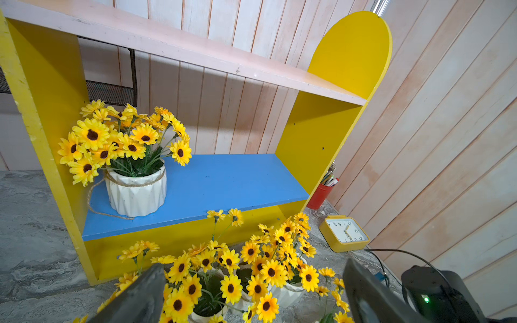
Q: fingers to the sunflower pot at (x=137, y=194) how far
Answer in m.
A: Straight-line range from the fingertips to the sunflower pot at (x=137, y=194): 0.267 m.
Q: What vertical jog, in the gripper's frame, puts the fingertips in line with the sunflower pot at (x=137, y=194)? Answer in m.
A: The gripper's vertical error to the sunflower pot at (x=137, y=194), expressed in its own frame, is 0.080 m down.
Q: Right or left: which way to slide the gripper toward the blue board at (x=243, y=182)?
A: To bring the tool in line with the blue board, nudge it left.
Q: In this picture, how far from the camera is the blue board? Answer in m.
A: The camera is separated from the blue board by 0.467 m.
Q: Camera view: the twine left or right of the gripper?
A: For alignment with the twine, the direction of travel is left.
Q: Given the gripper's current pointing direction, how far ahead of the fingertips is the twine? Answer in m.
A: The approach depth from the fingertips to the twine is about 0.166 m.
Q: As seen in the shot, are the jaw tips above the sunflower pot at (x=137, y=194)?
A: No.
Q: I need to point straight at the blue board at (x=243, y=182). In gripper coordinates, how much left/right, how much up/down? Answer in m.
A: The alignment correction needed for the blue board at (x=243, y=182) in the tool frame is 0.028 m left and 0.160 m down.
